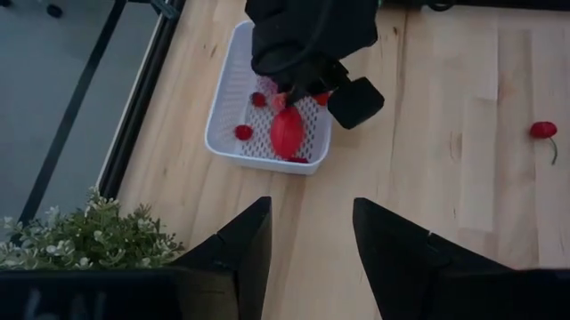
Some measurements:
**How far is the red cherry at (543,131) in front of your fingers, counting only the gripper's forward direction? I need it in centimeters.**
27.1 cm

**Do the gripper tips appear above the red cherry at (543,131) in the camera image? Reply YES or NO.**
NO

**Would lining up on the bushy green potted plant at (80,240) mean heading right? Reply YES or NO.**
NO

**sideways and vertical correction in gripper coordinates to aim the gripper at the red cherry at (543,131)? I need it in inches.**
12.8 in to the right, then 1.3 in down

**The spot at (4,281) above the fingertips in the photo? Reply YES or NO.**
NO

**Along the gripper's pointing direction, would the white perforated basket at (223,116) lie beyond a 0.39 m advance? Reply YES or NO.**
NO

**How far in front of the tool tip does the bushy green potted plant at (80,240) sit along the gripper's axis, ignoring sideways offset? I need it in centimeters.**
9.7 cm

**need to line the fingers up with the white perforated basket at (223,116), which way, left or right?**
Left

